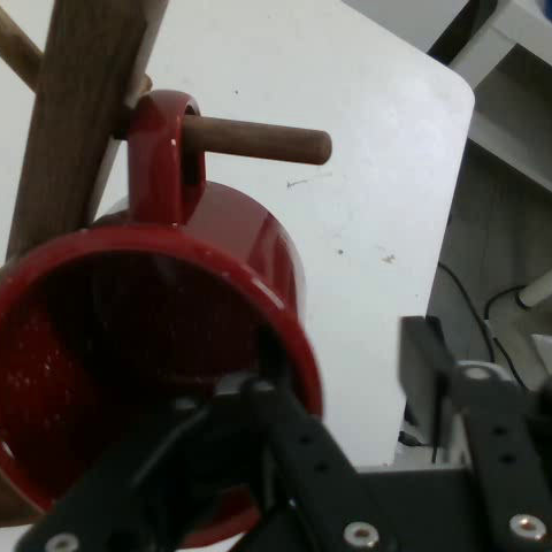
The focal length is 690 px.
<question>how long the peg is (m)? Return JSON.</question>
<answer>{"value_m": 0.041}</answer>
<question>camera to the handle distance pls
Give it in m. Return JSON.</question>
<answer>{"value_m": 0.183}</answer>
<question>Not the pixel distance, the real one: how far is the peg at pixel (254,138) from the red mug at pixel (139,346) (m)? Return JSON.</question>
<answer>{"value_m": 0.097}</answer>
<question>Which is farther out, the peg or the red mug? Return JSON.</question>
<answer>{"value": "red mug"}</answer>
